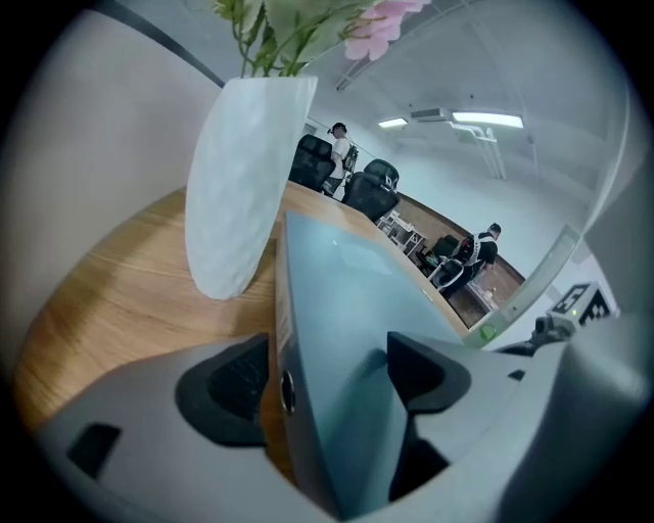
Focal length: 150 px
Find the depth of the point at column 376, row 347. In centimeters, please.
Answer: The depth is 9.3 cm.
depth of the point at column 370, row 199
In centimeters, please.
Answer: 121.0 cm, roughly.
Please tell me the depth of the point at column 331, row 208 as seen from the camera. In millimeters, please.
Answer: It's about 690 mm away.
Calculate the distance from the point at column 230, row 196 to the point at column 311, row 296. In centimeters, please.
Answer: Around 8.3 cm.
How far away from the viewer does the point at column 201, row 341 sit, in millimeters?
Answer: About 95 mm from the camera.
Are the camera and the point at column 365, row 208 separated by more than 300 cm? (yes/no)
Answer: no
